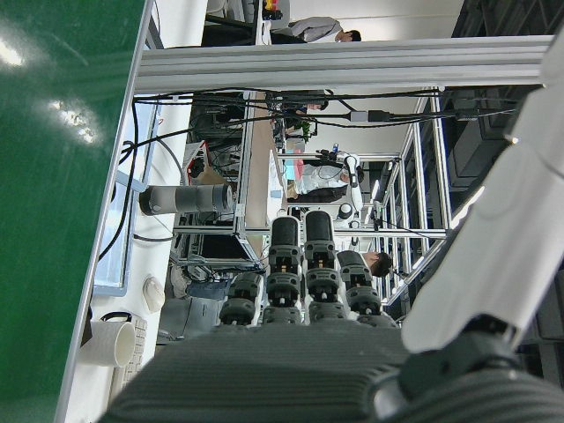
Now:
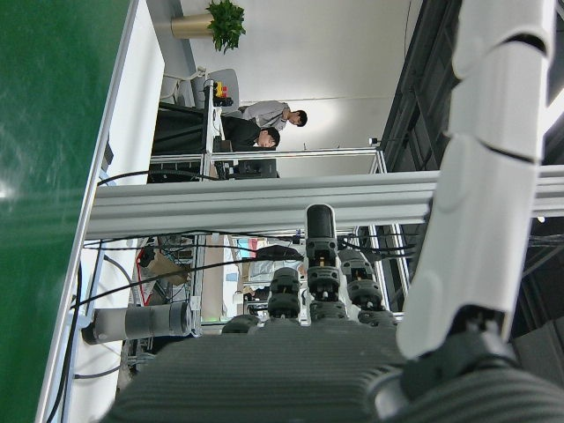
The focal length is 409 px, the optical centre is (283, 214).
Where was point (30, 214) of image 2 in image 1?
[99, 25]
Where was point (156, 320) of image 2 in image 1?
[201, 197]
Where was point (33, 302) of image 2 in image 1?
[103, 91]
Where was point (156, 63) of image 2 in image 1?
out of view
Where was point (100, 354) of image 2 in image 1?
[155, 226]
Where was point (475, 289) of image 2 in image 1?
moved
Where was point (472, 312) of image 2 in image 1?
on the gripper
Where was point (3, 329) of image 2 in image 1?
[85, 97]
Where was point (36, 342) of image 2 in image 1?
[106, 121]
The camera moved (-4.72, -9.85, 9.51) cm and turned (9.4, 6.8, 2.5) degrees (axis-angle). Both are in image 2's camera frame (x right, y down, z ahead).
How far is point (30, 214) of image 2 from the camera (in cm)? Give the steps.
In image 1: (99, 25)
Lens distortion: small
With the camera's turn undone = (99, 25) rotated by (-9.4, -6.8, -2.5) degrees = (43, 101)
Shift in y = 101 − 214 = -113 px
Pixels from centre = 101 − 214 = -113 px
Depth = (focal length × move down − pixels from centre × move ahead) ÷ shift = (409 × (-9.85) − (-113) × 9.51) ÷ (-113) = (-4028.65 − (-1074.63)) ÷ (-113) = -2954.02 ÷ (-113) = 26.1 cm
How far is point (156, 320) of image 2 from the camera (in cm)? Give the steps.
In image 1: (201, 197)
Lens distortion: small
With the camera's turn undone = (201, 197) rotated by (-9.4, -6.8, -2.5) degrees = (149, 270)
Shift in y = 270 − 320 = -50 px
Pixels from centre = 270 − 214 = 56 px
Depth = (focal length × move down − pixels from centre × move ahead) ÷ shift = (409 × (-9.85) − 56 × 9.51) ÷ (-50) = (-4028.65 − 532.56) ÷ (-50) = -4561.21 ÷ (-50) = 91.2 cm
